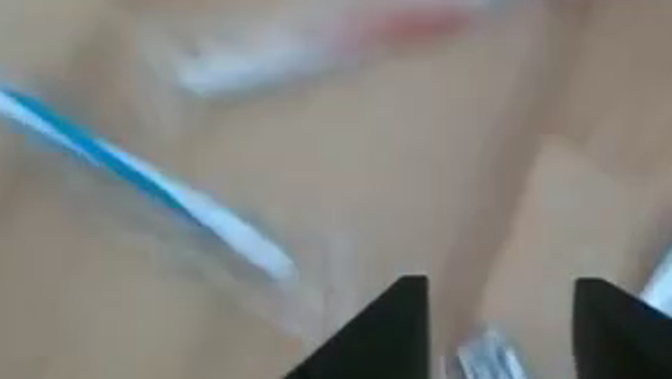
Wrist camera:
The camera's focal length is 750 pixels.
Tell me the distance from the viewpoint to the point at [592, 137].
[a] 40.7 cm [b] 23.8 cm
[b]

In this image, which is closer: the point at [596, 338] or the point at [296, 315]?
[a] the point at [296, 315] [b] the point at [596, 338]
[b]

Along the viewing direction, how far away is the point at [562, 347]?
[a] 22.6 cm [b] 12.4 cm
[a]

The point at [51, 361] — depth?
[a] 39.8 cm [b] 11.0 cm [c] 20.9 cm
[c]

